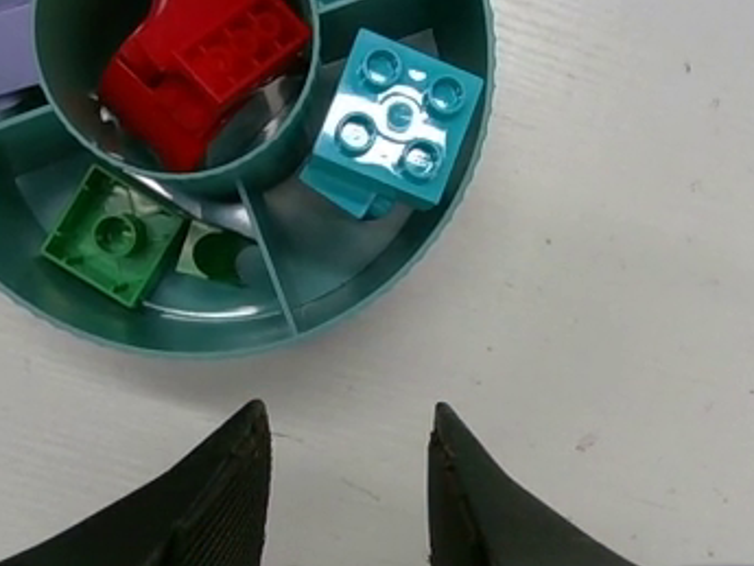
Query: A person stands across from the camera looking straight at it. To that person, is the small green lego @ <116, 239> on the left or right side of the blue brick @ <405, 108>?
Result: Right
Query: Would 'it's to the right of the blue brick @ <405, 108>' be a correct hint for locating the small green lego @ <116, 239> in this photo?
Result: No
